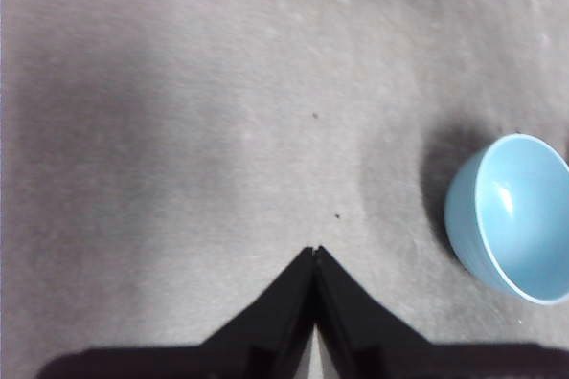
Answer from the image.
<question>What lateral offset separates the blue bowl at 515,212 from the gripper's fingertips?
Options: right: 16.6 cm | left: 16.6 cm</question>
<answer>right: 16.6 cm</answer>
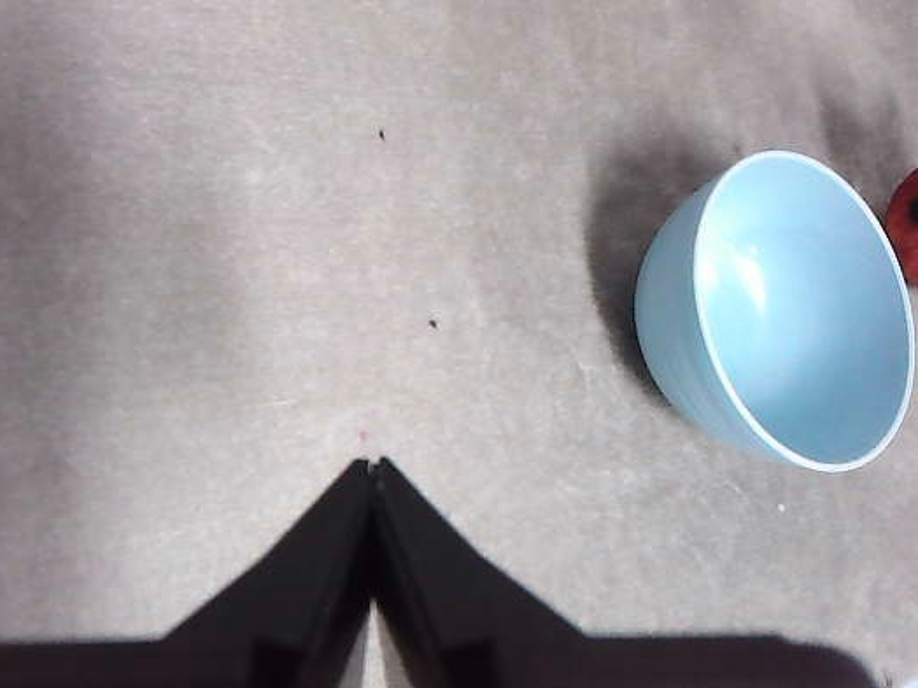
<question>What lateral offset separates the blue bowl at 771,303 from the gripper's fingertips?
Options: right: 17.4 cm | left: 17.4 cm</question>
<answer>right: 17.4 cm</answer>
